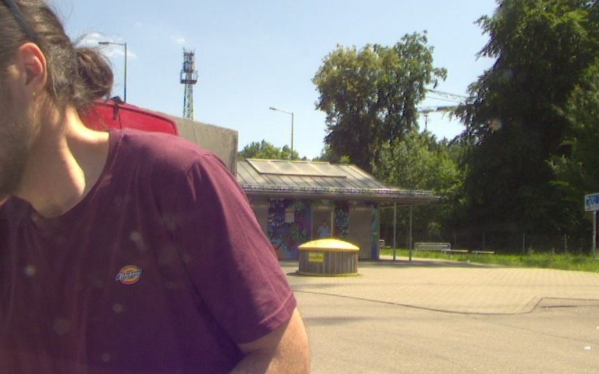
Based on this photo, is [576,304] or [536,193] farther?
[536,193]

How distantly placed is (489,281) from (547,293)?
3.30 m

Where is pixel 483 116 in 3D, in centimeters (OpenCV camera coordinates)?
(1419, -523, 5548)

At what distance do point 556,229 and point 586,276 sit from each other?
28351 mm

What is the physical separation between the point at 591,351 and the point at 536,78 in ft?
160

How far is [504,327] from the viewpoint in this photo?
37.0ft

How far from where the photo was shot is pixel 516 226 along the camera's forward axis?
5459 cm

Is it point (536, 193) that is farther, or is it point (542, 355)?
point (536, 193)

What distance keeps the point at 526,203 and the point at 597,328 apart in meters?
43.2

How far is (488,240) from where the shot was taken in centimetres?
5889

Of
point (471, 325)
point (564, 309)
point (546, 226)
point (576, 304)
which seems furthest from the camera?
point (546, 226)

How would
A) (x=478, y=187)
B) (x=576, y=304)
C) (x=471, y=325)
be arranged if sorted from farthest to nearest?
(x=478, y=187), (x=576, y=304), (x=471, y=325)

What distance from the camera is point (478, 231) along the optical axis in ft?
194

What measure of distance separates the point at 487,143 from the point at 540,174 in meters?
4.78

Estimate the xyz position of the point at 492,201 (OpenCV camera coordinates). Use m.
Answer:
(15.81, 1.26, 58.43)

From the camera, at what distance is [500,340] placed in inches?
383

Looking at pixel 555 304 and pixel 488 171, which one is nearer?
pixel 555 304

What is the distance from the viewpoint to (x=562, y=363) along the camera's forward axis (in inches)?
319

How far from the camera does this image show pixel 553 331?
10.8m

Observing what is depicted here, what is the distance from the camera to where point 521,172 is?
53235 mm

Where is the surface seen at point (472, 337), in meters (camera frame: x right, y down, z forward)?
(2.47, 2.10, 10.03)

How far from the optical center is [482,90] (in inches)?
2147

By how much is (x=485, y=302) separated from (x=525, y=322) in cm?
334
